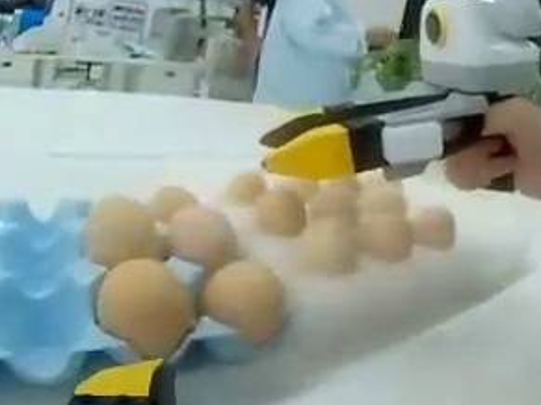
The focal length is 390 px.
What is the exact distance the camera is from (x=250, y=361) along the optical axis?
18.0 centimetres

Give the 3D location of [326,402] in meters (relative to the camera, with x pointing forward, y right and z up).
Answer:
(0.159, 0.021, -0.089)

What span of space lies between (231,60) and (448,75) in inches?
116.74

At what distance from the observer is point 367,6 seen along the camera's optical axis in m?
3.30

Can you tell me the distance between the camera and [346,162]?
21.9 cm

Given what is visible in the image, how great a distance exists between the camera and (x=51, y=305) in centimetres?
14.8

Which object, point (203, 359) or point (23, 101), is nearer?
point (203, 359)

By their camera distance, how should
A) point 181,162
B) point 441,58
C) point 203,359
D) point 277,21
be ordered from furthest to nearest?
point 277,21
point 181,162
point 441,58
point 203,359

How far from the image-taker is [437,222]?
274mm

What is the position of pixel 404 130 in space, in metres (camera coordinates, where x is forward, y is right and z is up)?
(0.211, 0.075, 0.041)

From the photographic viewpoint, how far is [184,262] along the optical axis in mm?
192

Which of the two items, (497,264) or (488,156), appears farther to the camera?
(497,264)

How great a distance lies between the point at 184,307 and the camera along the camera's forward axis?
151 mm

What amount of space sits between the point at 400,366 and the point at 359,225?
103 mm

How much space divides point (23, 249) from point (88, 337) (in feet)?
0.27

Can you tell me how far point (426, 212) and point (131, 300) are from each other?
0.23m

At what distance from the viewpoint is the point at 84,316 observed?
0.15m

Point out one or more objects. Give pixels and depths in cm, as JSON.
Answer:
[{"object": "white tray", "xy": [482, 266], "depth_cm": 26.9}]
